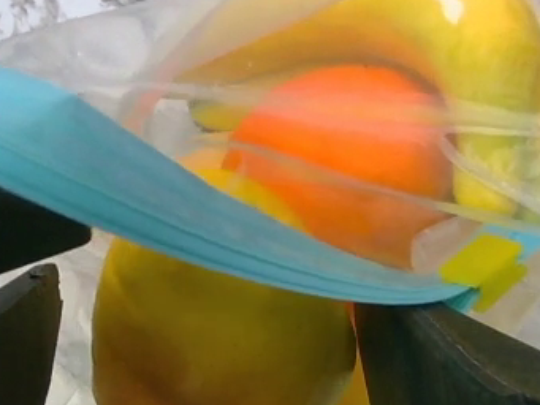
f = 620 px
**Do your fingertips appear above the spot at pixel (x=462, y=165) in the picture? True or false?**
False

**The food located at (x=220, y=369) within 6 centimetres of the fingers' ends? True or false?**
True

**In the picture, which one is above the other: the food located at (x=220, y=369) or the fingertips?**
The fingertips

